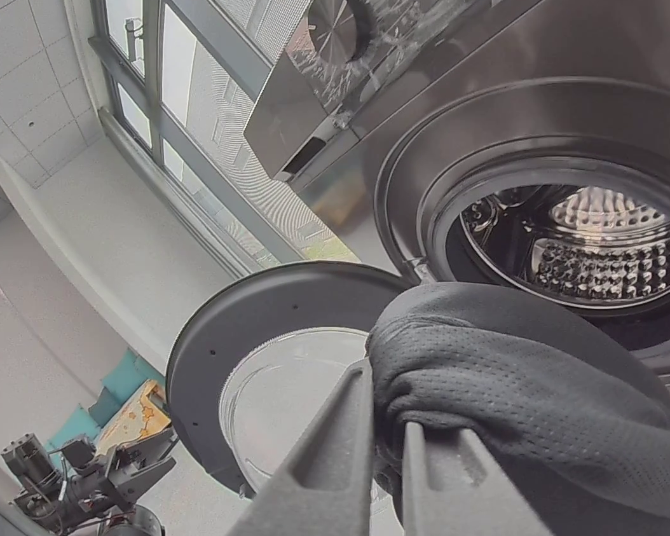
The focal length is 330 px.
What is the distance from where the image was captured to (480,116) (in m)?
0.21

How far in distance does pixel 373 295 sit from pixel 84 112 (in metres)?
4.03

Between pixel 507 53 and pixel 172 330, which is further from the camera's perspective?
pixel 172 330

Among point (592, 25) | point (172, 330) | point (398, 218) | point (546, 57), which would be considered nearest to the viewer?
point (592, 25)

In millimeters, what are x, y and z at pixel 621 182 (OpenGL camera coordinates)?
(203, 51, -177)

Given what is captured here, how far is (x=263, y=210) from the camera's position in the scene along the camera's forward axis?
8.743ft

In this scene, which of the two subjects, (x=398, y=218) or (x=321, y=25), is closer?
(x=321, y=25)

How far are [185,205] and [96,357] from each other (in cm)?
186.9

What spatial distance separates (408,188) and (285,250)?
99.64 inches

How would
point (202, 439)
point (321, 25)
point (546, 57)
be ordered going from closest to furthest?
point (546, 57) < point (321, 25) < point (202, 439)

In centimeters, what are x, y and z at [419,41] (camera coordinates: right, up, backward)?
(5.4, 15.0, -18.1)

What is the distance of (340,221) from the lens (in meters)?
0.47

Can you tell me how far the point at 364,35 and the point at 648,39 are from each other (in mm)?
190

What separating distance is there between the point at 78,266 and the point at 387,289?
3682 millimetres

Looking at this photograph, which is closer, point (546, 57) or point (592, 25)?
point (592, 25)

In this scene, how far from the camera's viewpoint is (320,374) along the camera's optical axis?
0.44 meters

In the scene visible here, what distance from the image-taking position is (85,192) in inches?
125.98

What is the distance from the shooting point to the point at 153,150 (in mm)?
3269

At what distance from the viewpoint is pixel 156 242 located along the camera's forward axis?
3481mm

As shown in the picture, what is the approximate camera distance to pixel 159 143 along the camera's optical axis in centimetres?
300.9

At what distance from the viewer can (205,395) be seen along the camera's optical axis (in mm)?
457

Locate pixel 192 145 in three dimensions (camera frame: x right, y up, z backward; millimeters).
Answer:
(-1207, 960, -2522)

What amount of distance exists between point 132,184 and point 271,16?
10.448ft
